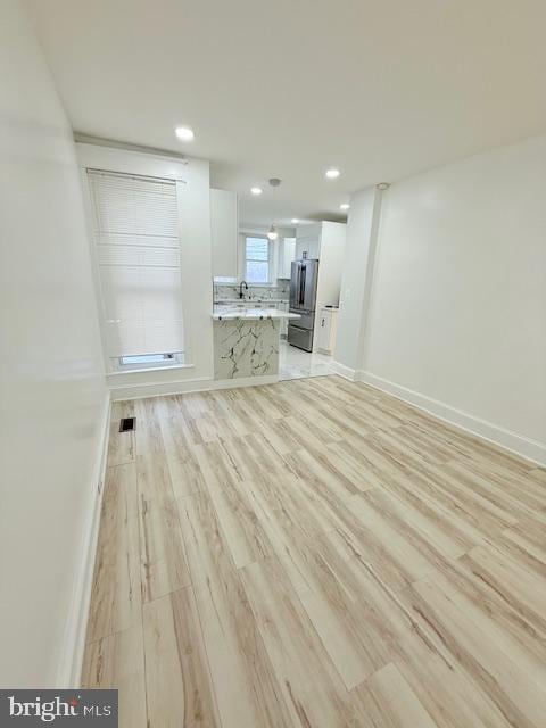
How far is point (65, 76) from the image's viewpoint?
1.83 m

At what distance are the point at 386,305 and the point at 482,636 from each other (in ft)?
10.7

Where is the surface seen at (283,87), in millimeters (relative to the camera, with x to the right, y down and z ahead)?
(69, -1756, 1846)

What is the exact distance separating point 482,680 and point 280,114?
328 cm

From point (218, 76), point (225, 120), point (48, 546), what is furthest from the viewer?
point (225, 120)

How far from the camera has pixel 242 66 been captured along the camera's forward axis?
170 centimetres

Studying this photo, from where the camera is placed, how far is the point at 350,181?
354 centimetres

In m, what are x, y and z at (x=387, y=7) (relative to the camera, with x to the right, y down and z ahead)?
(0.51, -1.58, 1.29)

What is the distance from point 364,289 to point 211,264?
81.4 inches

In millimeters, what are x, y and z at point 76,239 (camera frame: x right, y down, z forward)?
(-1500, -952, 2225)

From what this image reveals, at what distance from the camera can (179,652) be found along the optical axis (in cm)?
112

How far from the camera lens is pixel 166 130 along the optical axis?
2.49 meters

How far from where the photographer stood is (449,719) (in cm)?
97

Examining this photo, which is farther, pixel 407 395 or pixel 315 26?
pixel 407 395

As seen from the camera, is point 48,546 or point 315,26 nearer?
point 48,546

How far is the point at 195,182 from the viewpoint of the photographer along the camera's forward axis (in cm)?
310

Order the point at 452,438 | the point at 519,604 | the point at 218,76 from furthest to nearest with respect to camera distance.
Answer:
the point at 452,438 > the point at 218,76 > the point at 519,604

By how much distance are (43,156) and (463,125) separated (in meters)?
2.80

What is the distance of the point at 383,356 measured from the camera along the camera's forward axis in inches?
153

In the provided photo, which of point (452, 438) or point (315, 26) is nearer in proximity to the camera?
point (315, 26)

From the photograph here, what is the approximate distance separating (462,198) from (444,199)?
0.20 m

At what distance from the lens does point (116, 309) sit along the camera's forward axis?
3.11m

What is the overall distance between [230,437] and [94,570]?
137 centimetres
